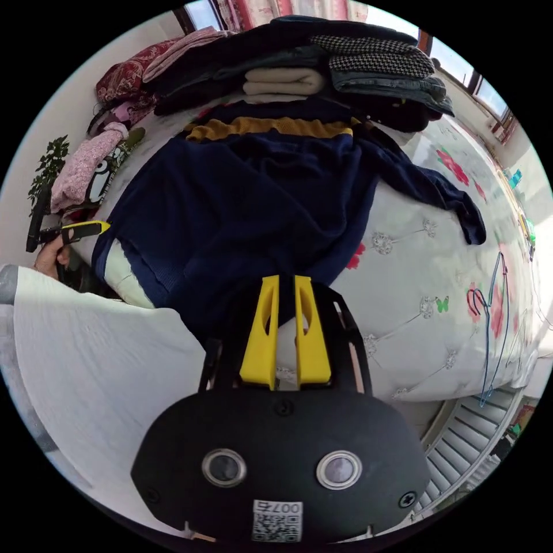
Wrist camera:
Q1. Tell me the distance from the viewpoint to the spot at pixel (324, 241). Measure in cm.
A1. 17.8 centimetres

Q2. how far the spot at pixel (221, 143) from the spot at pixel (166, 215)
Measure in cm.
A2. 16.9 centimetres

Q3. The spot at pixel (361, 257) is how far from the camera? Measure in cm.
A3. 19.2 centimetres

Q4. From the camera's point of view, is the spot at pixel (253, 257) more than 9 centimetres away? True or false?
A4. True

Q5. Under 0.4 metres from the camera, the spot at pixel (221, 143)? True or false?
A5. True

